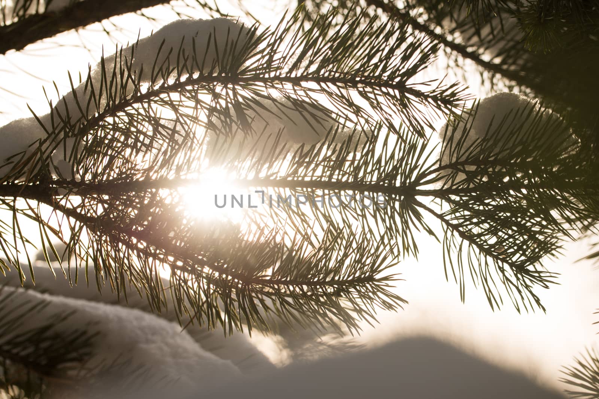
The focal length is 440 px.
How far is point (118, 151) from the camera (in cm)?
26.7
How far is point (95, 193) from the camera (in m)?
0.26
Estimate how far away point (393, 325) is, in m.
0.51
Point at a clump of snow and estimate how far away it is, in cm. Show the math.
Location: (500, 119)
Opposite edges: (440, 137), (556, 114)
Size in pixels = sqrt((556 - 440)^2 + (137 - 114)^2) = 118 px
Actual size: about 10.0 cm
Depth = focal length * actual size / size in pixels = 440 * 10.0 / 118 = 37.3 cm
